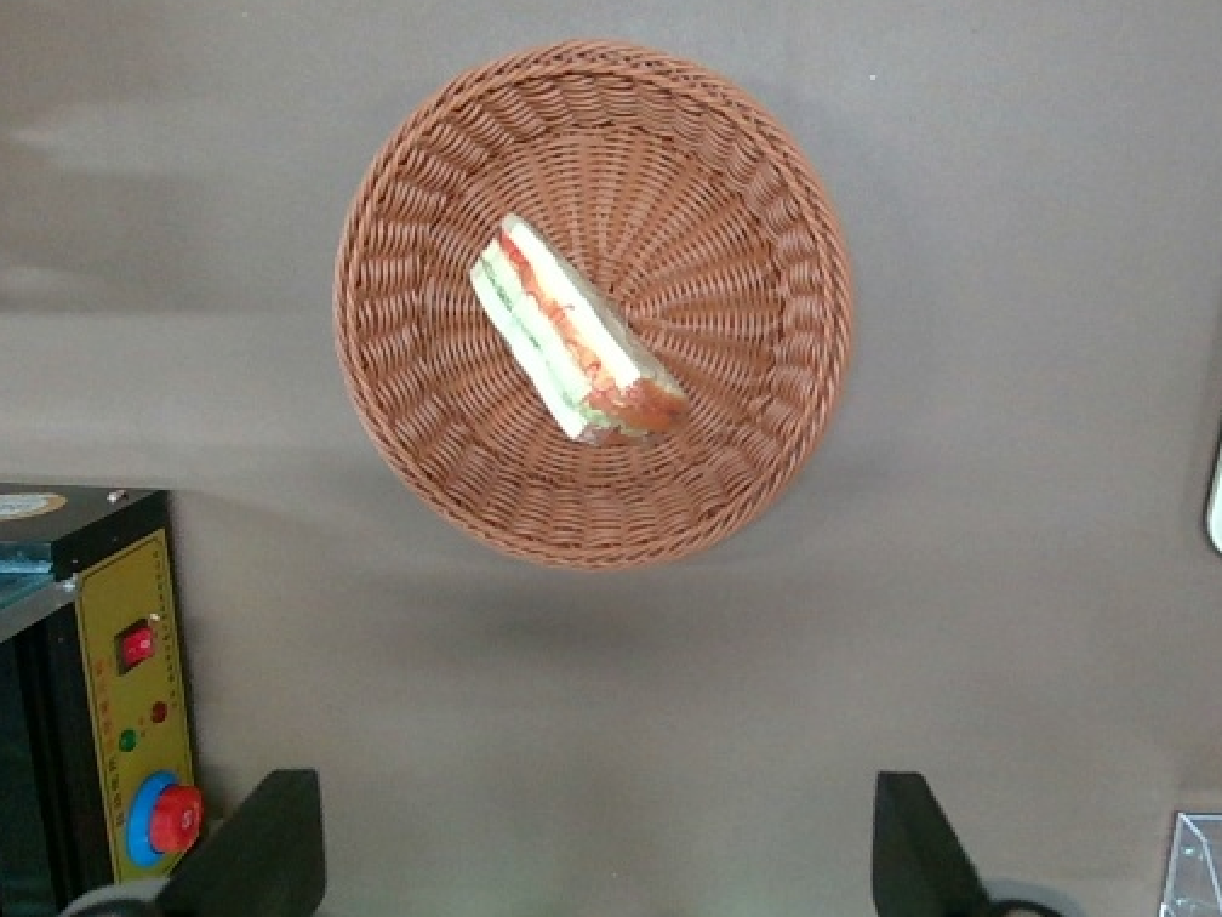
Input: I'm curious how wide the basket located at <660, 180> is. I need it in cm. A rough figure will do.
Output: 29
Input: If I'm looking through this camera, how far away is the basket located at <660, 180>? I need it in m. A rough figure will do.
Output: 0.55
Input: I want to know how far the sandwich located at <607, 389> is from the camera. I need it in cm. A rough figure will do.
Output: 47
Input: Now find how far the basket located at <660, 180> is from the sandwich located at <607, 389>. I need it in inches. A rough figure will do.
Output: 6
